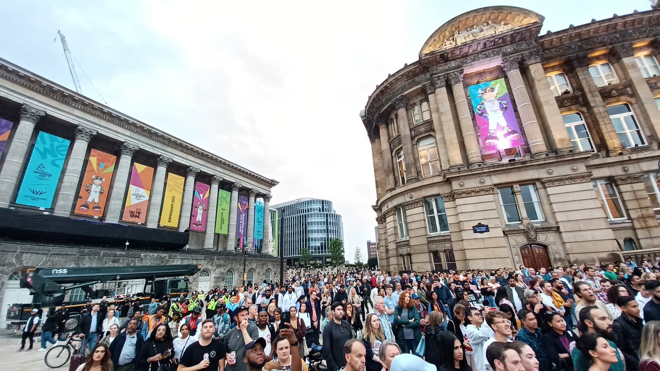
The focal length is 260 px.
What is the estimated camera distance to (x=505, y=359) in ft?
9.89

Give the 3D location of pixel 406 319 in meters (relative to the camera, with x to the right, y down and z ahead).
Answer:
(1.97, 3.45, 6.64)

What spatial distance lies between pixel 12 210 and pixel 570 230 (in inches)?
1535

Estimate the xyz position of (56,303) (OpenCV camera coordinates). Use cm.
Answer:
(-1502, 646, 1412)

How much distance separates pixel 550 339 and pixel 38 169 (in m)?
33.8

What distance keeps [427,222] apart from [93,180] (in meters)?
32.6

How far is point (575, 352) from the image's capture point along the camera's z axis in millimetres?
3520

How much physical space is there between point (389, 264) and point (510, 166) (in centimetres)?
1446

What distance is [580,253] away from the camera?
17.0m

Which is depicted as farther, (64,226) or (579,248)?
(64,226)

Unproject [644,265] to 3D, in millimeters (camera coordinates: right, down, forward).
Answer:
(17986, 4555, 14688)

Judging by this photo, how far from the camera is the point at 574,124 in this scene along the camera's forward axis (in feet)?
72.0

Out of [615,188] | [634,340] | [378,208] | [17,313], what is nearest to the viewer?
[634,340]

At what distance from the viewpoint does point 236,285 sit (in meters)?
36.1

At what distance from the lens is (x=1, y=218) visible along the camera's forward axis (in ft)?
57.5

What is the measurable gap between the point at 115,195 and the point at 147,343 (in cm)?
2943

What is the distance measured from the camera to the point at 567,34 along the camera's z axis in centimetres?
2264

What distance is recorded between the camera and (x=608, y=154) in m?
20.3

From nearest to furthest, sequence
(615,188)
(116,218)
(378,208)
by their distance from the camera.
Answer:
1. (615,188)
2. (116,218)
3. (378,208)

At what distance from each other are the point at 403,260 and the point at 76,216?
3242 cm

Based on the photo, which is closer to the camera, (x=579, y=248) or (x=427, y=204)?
(x=579, y=248)

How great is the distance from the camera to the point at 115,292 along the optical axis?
2078 centimetres

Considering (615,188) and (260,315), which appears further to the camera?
(615,188)
